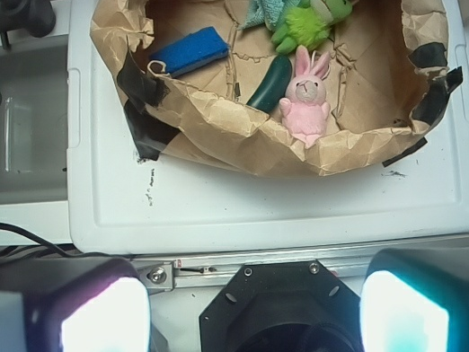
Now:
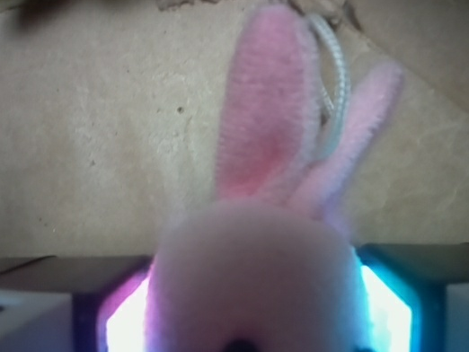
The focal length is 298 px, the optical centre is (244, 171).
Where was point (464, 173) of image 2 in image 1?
[376, 106]
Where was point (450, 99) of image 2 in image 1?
[375, 89]
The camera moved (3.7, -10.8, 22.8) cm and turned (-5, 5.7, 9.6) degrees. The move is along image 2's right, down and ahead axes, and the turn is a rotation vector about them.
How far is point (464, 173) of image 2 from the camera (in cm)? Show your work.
In image 1: (376, 106)
Lens distortion: too large to triangulate
Estimated depth ≈ 6.5 cm
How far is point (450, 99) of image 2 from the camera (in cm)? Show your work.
In image 1: (375, 89)
Lens distortion: too large to triangulate
Estimated depth ≈ 6.5 cm
